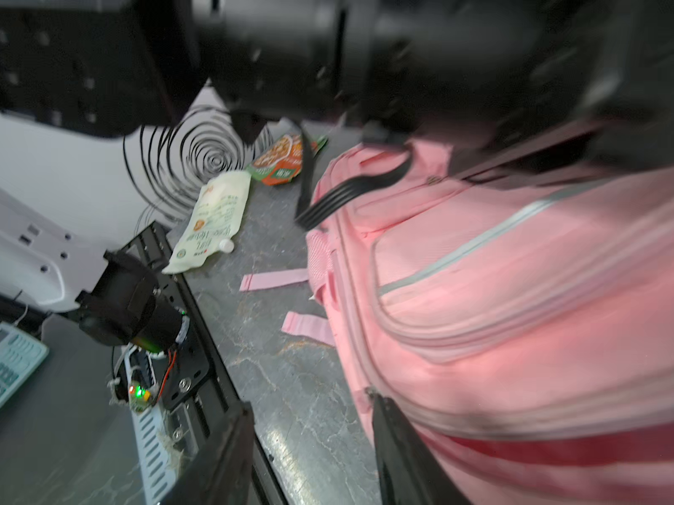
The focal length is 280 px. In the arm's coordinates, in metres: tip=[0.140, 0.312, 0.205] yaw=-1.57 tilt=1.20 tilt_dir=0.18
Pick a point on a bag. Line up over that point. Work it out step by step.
Bag: pixel (527, 311)
Spot straight below the gripper: (404, 463)
Offset right in the picture ≈ 0.084 m
Offset up in the picture ≈ 0.036 m
Picture right, in the arm's axes = (cos(yaw), sin(yaw)) = (cos(-1.57), sin(-1.57)) = (0.001, -1.000)
Picture up, in the arm's axes = (-sin(yaw), cos(yaw)) = (1.000, 0.001)
Move = offset right × picture right + offset up × picture up = 0.084 × (0.001, -1.000) + 0.036 × (1.000, 0.001) = (0.036, -0.084) m
New position = tip + move = (0.140, 0.312) + (0.036, -0.084) = (0.176, 0.228) m
Distance to move = √(0.036² + (-0.084)²) = 0.091 m
Already lined up (within 0.02 m)? 0.091 ≥ 0.02, so no
